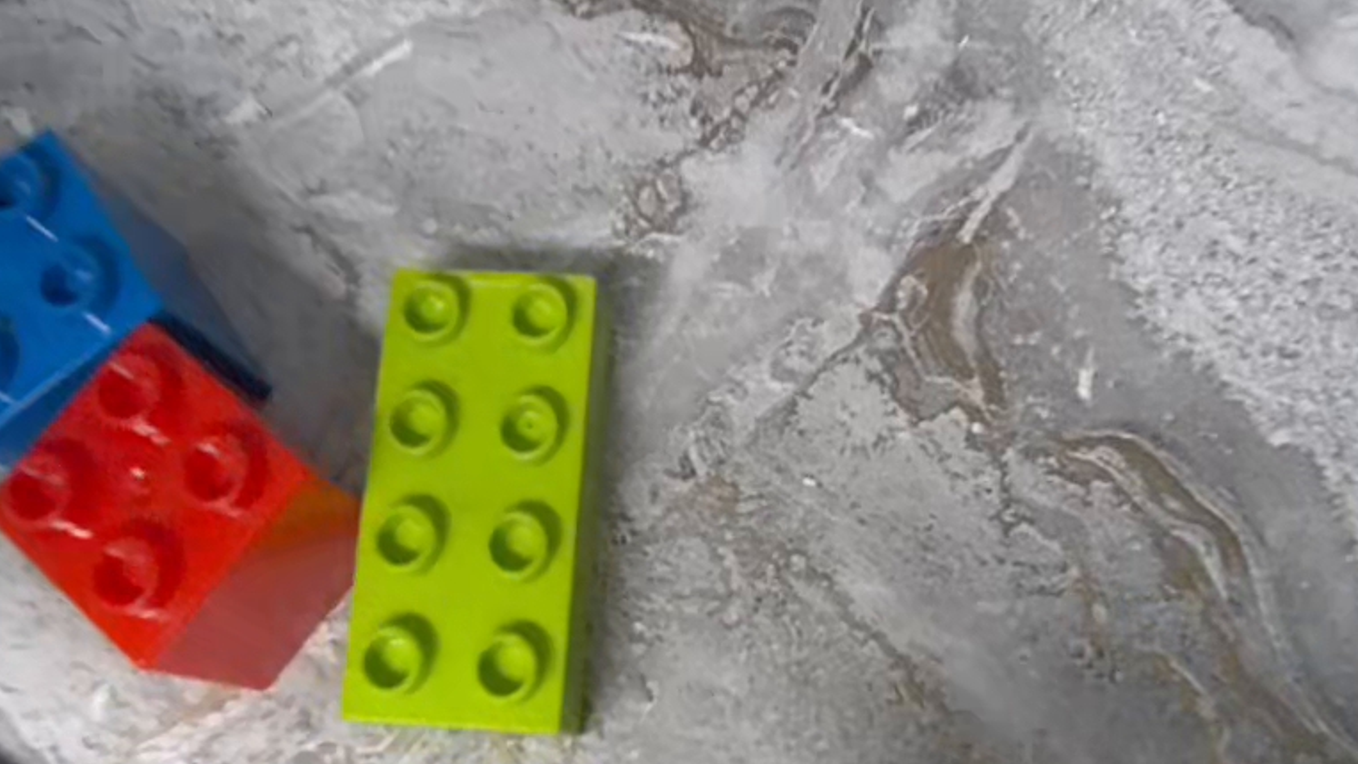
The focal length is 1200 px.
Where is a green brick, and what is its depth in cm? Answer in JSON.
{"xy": [483, 422], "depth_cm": 17.6}
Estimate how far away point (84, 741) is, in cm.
18.9
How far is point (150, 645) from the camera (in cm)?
15.3
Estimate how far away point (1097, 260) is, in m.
0.198
